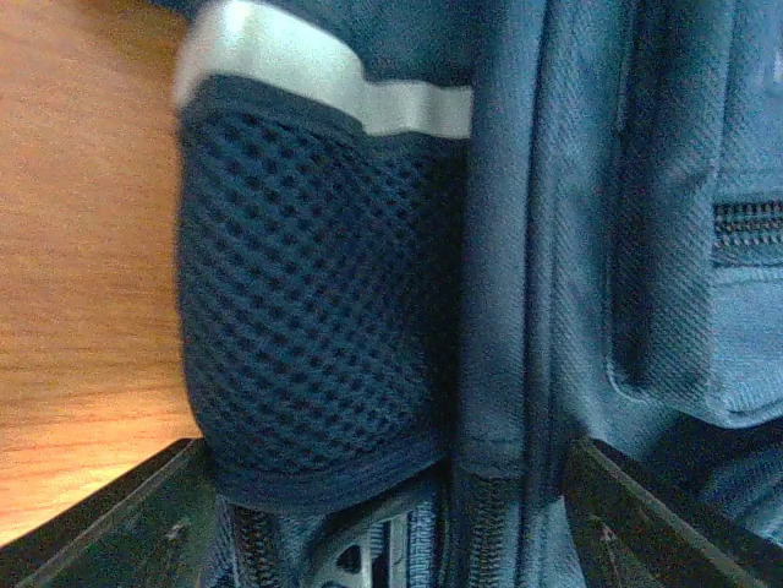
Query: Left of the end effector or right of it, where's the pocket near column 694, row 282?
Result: Should be right.
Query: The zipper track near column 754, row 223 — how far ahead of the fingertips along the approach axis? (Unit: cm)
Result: About 1.1 cm along the axis.
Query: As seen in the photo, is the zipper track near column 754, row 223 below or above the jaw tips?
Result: The zipper track near column 754, row 223 appears above the jaw tips in the photo.
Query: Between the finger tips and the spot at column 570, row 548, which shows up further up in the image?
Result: In the image, the finger tips appear further up.
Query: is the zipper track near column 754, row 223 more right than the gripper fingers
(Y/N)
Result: Y
